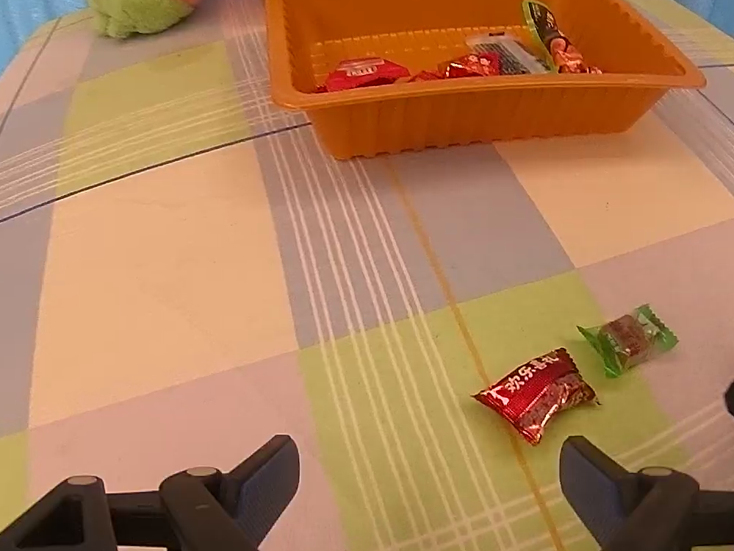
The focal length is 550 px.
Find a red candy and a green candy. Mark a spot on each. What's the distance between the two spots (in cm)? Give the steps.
Red candy: at (536, 395), depth ~ 22.2 cm
Green candy: at (628, 339), depth ~ 24.1 cm
Offset in the image plane ~ 5.2 cm
Depth offset = 24.1 - 22.2 = 1.9 cm
Total distance = sqrt(offset in the image plane**2 + depth offset**2) = sqrt(5.2**2 + 1.9**2) = 5.5 cm
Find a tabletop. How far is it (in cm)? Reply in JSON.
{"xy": [150, 287], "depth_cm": 26.5}
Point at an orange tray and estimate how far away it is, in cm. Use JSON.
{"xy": [445, 122], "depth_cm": 31.4}
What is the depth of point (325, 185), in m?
0.32
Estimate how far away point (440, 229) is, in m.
0.30
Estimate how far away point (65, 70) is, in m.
0.42
